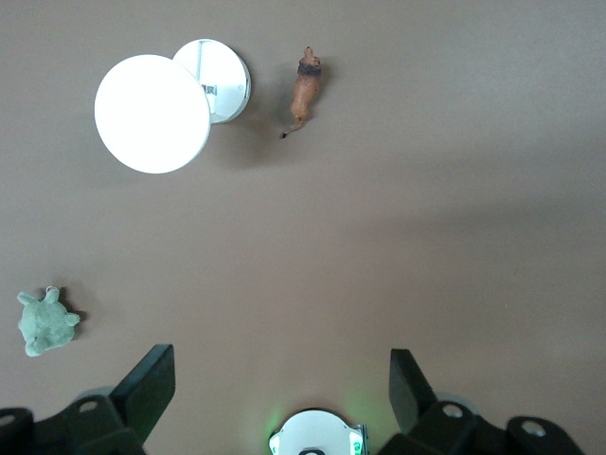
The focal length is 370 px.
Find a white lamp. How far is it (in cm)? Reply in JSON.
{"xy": [158, 104], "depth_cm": 37.0}
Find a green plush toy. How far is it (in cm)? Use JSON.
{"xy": [47, 324], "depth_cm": 64.6}
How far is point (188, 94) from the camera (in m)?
0.37
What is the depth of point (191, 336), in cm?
69.2
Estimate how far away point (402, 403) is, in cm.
13.0
